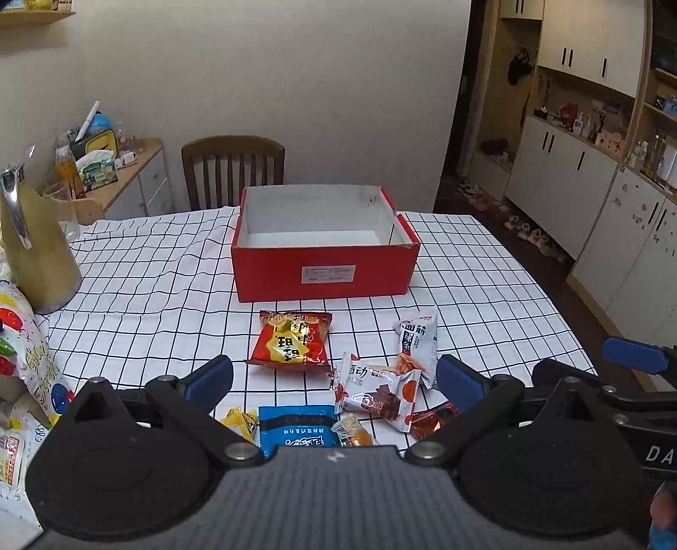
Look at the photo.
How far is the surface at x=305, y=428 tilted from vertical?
around 79 degrees
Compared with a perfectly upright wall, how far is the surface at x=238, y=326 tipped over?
around 90 degrees
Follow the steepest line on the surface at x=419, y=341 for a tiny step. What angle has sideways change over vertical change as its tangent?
around 62 degrees
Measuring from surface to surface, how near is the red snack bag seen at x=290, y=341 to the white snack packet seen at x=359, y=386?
around 1.1 centimeters
